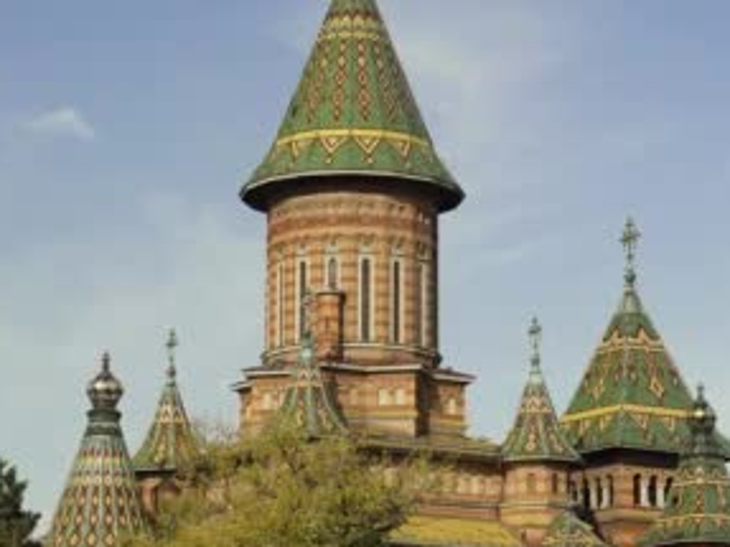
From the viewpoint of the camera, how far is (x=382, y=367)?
69106 mm

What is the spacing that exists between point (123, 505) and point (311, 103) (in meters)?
15.4

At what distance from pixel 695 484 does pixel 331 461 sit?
26.6 m

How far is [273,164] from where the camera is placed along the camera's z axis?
2838 inches

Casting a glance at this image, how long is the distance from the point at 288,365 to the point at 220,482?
14.9 meters

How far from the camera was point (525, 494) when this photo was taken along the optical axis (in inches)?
2689

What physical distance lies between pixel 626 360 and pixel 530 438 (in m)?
9.38

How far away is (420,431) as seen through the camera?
68905 millimetres

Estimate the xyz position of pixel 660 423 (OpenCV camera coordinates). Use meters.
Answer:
(9.98, 5.08, 75.25)

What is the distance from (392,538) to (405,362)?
7.53 metres

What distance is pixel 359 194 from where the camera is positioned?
71162mm

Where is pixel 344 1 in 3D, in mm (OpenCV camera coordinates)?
(-683, -9118, 74689)

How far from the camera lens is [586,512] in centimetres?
7373

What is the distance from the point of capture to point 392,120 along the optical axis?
236ft

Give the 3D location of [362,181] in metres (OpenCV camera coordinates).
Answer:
(-0.08, -2.92, 71.09)

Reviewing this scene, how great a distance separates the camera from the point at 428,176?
7106 cm

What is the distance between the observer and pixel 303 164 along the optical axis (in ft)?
233

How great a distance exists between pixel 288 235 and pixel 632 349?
13.5 meters
